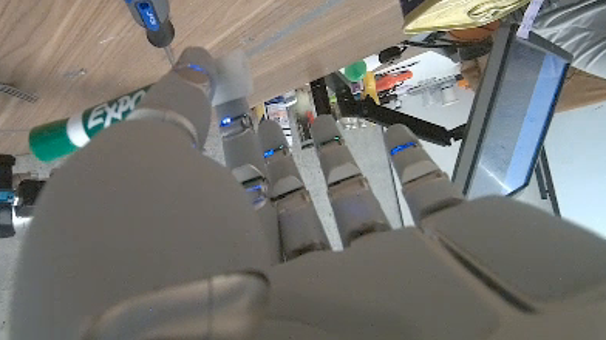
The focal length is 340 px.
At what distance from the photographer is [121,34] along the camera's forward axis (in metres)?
0.332

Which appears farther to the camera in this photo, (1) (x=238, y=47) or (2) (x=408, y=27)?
(1) (x=238, y=47)

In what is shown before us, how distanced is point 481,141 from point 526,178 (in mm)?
559

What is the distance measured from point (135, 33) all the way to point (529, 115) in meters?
0.934

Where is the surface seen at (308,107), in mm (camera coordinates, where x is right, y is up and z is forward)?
(7, 231, 1410)

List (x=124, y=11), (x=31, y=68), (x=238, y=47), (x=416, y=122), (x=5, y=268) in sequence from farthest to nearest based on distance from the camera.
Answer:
(x=416, y=122) > (x=5, y=268) > (x=238, y=47) > (x=31, y=68) > (x=124, y=11)

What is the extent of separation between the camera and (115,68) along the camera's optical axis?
1.340ft

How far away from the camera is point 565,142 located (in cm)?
182.7

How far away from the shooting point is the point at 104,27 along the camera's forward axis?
30.8 centimetres

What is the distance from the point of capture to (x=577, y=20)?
1.395 meters

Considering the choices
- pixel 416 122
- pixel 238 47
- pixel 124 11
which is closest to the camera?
pixel 124 11

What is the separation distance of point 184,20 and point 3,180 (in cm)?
24.9

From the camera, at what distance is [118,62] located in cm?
39.4

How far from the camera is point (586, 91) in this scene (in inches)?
68.33

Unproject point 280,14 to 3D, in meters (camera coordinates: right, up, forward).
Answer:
(-0.029, 0.166, 0.401)

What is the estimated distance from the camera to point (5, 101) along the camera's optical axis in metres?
0.398

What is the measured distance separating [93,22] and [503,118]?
0.744m

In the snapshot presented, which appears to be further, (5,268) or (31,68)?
(5,268)

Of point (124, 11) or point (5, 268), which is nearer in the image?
point (124, 11)

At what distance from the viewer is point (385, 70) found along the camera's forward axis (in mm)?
1566

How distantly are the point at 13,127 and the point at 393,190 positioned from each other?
7.467ft

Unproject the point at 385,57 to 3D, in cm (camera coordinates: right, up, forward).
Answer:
(24.8, 33.2, 118.3)

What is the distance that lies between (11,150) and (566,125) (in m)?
2.137
